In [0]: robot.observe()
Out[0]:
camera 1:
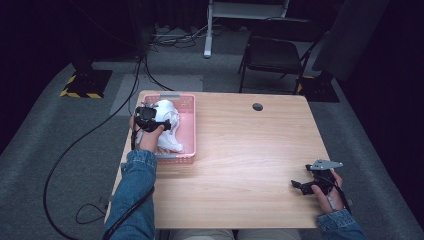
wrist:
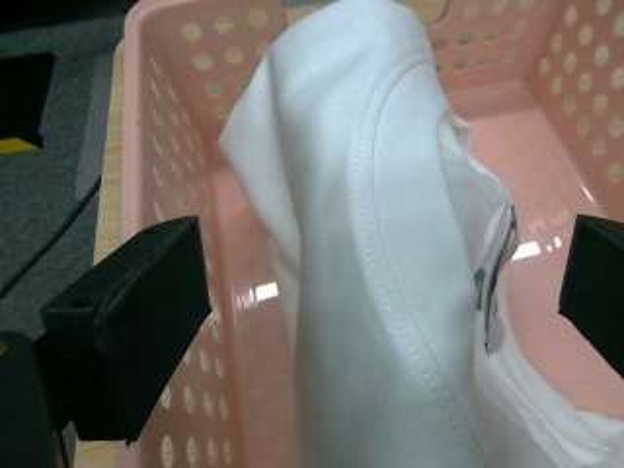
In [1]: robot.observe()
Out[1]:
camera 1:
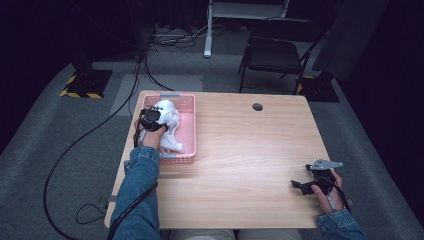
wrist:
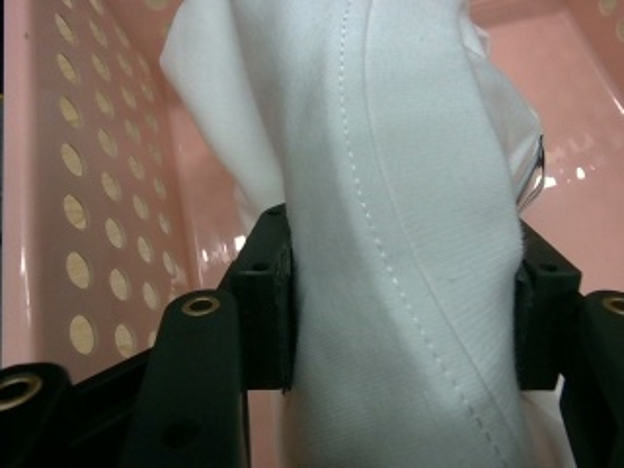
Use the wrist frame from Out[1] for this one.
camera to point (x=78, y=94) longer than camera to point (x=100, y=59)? No.
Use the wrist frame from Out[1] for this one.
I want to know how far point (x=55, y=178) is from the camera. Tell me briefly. 10.4 centimetres, roughly.
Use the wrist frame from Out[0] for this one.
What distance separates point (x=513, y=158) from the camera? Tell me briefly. Somewhere near 22.1 centimetres.
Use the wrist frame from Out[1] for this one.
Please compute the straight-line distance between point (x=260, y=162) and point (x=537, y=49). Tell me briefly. 15.3 centimetres
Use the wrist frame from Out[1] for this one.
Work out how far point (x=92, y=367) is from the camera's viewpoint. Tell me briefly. Close to 9.6 centimetres.
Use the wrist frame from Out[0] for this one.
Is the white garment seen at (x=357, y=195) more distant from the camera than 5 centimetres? Yes.
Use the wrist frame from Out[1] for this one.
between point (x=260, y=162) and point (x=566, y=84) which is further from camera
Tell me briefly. The more distant is point (x=566, y=84).
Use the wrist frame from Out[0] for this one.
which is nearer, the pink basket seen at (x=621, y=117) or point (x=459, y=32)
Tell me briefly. It's the pink basket seen at (x=621, y=117).
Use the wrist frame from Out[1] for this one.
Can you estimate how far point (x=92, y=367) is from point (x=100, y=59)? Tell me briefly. Best guess: 10.3 centimetres.
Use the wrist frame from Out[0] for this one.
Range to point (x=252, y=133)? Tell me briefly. Estimated at 16.7 centimetres.
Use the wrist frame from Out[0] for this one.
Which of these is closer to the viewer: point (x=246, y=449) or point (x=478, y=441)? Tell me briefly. Closer: point (x=478, y=441)
